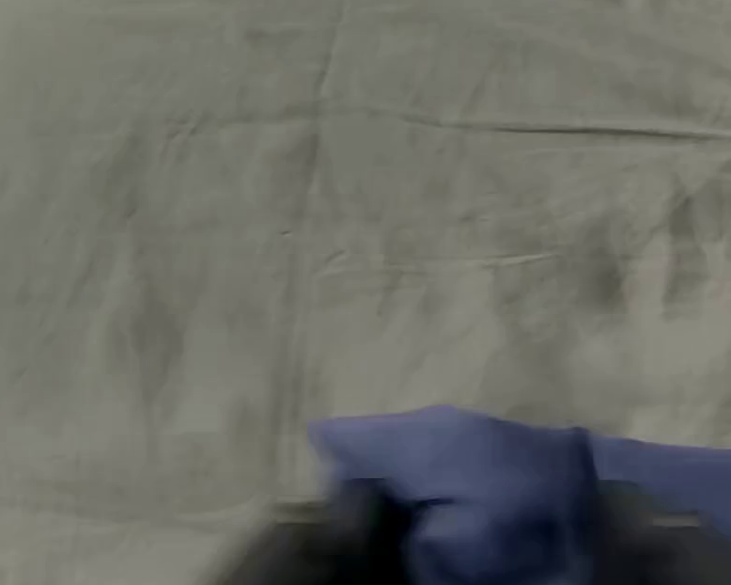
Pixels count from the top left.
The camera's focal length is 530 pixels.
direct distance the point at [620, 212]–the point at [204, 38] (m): 0.192
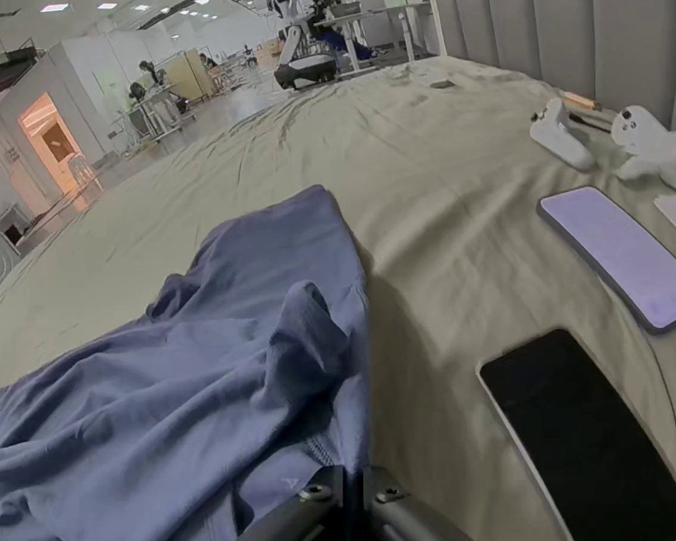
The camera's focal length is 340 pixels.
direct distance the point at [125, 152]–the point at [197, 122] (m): 2.150
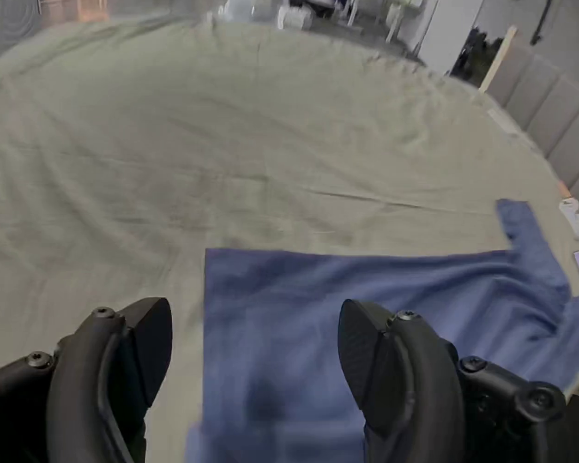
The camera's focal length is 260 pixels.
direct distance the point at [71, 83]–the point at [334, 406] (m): 0.604
